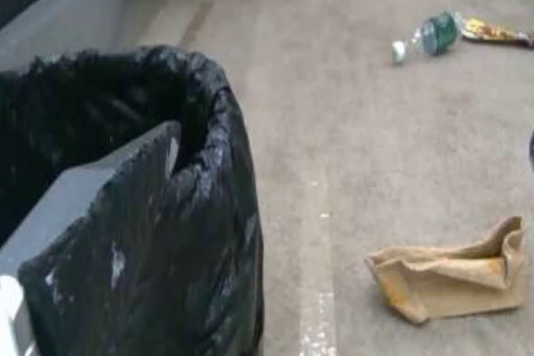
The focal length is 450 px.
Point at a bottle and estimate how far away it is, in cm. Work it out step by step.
Location: (435, 35)
Edges: (394, 63), (459, 19)
Span in the image = sqrt((459 - 394)**2 + (63 - 19)**2) = 78 px
Actual span ~ 16.2 cm
Distance = focal length * actual span / span in the image = 450 * 16.2 / 78 = 93.5 cm
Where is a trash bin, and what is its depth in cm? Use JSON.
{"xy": [168, 350], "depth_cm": 25.7}
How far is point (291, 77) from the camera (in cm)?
97.5
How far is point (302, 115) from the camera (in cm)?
86.2
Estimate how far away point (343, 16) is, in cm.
120.7
